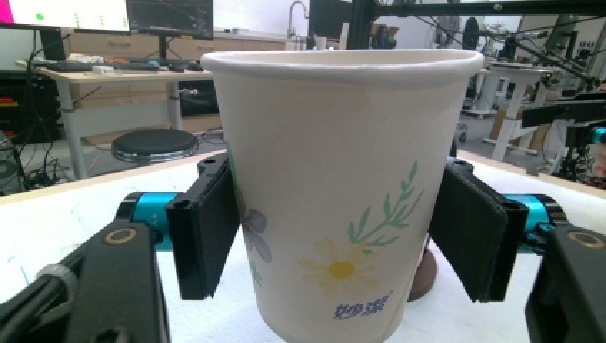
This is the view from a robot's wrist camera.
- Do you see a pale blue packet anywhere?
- No.
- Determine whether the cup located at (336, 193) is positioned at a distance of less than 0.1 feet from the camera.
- No.
